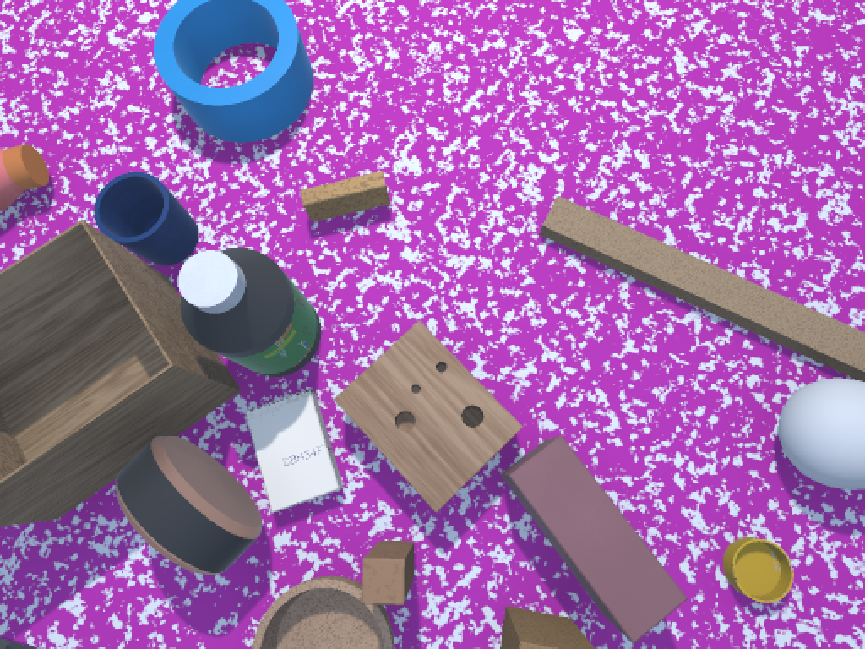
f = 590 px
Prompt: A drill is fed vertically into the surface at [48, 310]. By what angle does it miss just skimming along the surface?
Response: 0°

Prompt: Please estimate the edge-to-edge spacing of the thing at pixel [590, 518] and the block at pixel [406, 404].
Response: 0.5 inches

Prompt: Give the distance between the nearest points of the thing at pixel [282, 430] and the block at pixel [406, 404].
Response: 0.7 inches

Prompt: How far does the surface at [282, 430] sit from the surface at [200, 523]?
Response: 3.3 inches

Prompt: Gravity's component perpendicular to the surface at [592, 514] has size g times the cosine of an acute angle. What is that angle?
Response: 0°

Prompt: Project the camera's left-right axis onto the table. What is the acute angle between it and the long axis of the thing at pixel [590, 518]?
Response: 54°

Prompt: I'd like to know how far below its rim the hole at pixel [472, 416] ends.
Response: 0.8 inches

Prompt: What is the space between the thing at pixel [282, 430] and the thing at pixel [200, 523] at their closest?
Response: 0.3 inches

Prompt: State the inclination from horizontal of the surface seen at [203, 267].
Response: 0°

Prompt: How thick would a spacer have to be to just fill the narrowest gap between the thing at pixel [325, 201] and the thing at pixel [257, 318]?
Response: 2.2 inches

